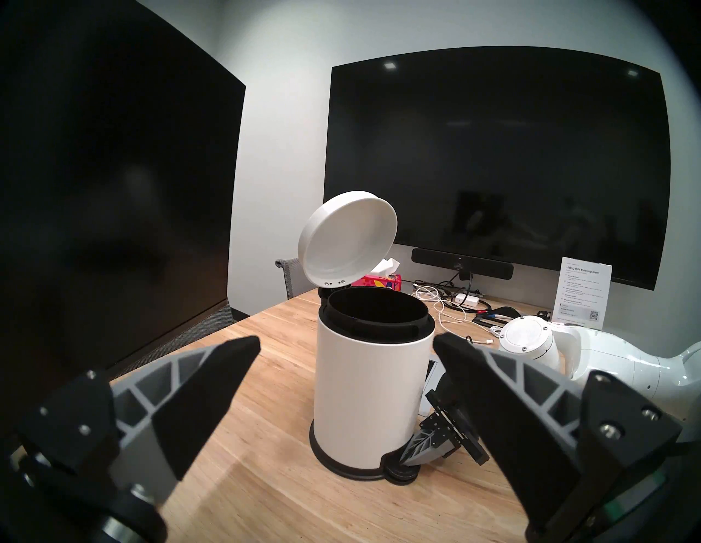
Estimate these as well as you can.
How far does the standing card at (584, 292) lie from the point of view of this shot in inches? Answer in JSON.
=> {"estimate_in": 37.2}
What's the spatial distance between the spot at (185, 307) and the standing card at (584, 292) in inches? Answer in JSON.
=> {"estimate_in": 52.0}
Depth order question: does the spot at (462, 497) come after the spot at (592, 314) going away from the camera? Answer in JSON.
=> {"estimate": false}
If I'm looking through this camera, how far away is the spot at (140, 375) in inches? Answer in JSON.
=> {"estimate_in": 2.5}
